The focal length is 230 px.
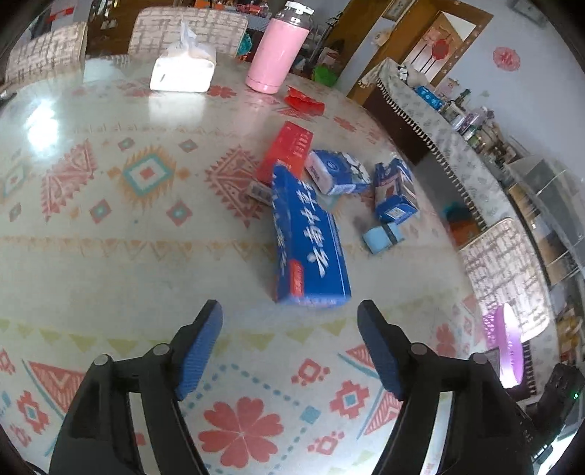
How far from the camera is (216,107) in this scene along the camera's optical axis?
27.3 cm

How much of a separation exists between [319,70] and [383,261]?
120.55 inches

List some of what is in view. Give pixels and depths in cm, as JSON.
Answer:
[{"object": "red box", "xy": [288, 151], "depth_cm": 23.1}, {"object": "long blue toothpaste box", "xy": [310, 241], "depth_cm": 15.5}, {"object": "pink bottle", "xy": [279, 53], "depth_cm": 28.7}, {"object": "light blue roll", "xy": [382, 238], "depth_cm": 23.2}, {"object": "white tissue pack", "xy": [183, 70], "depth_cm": 23.5}, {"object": "small blue carton", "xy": [395, 190], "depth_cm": 25.2}]

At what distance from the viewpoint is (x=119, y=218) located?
142mm

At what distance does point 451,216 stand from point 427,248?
1238 mm

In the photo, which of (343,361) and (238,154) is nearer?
(343,361)

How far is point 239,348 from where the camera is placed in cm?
13.5

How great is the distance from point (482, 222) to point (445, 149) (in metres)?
0.441

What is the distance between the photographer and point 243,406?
11.3 cm

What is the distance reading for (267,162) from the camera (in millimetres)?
208

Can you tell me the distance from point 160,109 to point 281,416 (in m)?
0.355

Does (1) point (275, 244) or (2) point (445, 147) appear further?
(2) point (445, 147)

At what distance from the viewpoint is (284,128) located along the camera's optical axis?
25.7 centimetres

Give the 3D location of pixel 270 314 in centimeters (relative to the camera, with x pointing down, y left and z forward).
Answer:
(5.6, 1.6, 15.7)

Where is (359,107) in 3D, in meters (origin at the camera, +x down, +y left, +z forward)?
(-0.384, -0.197, 0.567)

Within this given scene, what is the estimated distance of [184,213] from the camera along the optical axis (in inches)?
6.71

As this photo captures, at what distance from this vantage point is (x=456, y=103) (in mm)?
1210
